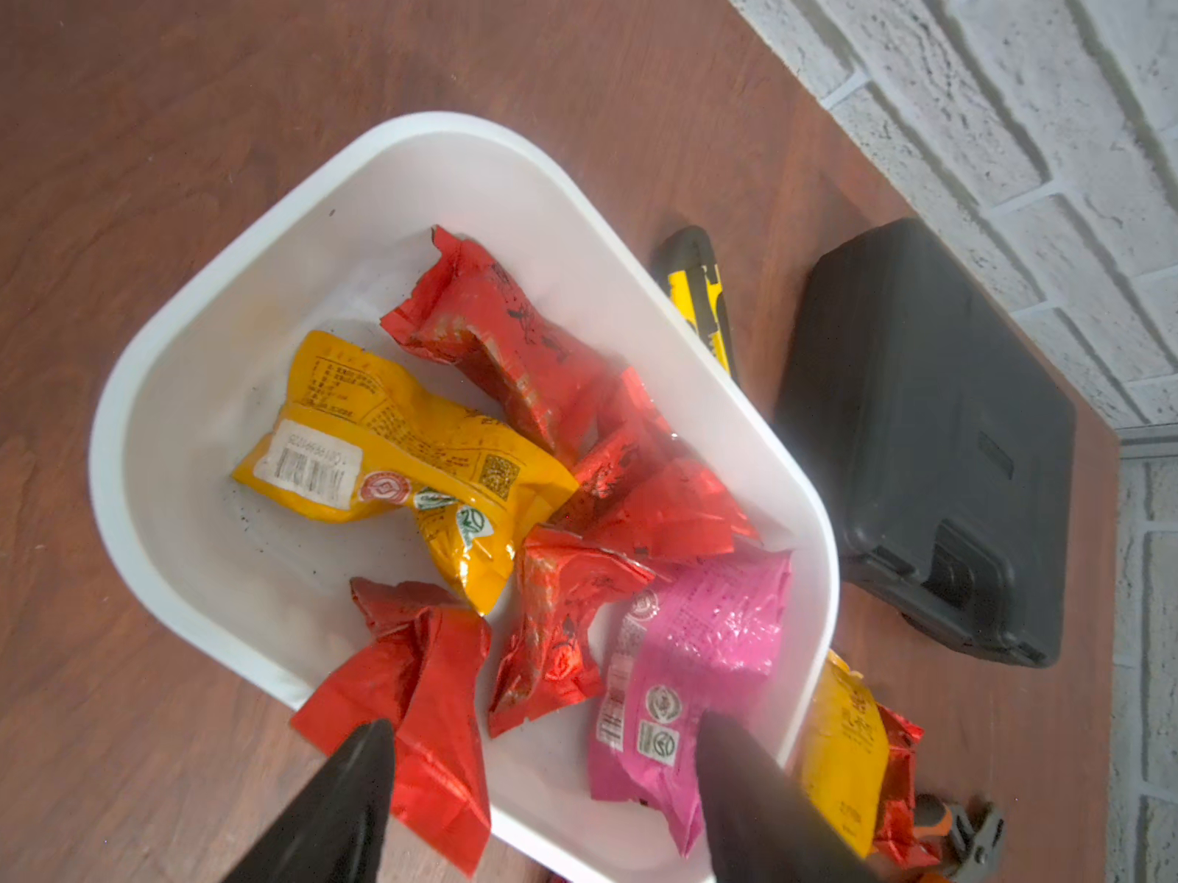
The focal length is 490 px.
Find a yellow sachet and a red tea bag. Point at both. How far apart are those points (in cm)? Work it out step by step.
Yellow sachet: pixel (371, 446), depth: about 14.9 cm
Red tea bag: pixel (469, 323), depth: about 16.9 cm
Gap in the image plane: about 4.8 cm
Depth gap = 16.9 - 14.9 = 2.0 cm
Distance = sqrt(gap in the image plane^2 + depth gap^2) = sqrt(4.8^2 + 2.0^2) = 5.2 cm
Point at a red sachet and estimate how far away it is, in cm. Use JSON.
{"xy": [572, 577], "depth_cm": 17.3}
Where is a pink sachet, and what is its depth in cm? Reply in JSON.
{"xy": [695, 648], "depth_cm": 21.5}
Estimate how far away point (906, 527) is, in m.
0.250
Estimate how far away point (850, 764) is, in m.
0.258
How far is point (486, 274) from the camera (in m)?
0.184
